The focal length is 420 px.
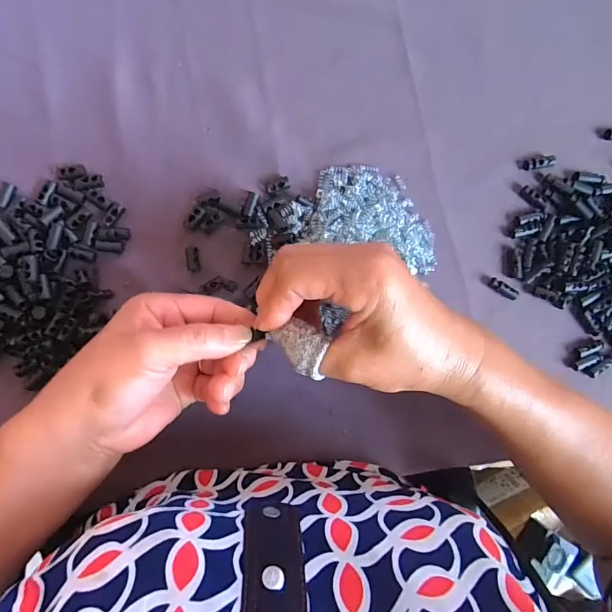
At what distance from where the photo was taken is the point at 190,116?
32.0 cm

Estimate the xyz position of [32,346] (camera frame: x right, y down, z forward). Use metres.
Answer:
(-0.192, 0.028, 0.292)

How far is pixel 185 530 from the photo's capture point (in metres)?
0.206

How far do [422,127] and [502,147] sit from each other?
72mm

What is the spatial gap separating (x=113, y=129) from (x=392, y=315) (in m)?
0.254

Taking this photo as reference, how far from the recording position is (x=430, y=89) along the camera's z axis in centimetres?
34.1

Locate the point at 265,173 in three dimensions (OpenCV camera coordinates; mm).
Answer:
(-31, -102, 323)

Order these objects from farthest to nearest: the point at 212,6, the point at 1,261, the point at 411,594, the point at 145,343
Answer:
1. the point at 212,6
2. the point at 1,261
3. the point at 145,343
4. the point at 411,594

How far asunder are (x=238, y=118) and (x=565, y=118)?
0.273m

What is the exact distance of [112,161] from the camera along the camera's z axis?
31.1 centimetres

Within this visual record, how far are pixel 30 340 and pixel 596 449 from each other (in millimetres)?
371

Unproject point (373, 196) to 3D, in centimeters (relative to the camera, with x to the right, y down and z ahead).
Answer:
(5.2, -8.5, 32.2)

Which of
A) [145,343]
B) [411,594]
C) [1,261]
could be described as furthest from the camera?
[1,261]

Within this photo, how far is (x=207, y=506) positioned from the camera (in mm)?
241

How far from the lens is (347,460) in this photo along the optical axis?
326mm

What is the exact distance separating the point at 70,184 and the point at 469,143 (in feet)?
1.031

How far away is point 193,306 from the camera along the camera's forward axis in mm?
256

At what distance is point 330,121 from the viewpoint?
329 millimetres

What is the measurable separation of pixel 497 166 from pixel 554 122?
2.43 inches

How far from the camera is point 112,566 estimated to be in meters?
0.186

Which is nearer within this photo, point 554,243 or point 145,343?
point 145,343

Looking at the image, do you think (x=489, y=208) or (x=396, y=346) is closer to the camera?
(x=396, y=346)

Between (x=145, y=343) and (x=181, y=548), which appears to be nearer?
(x=181, y=548)
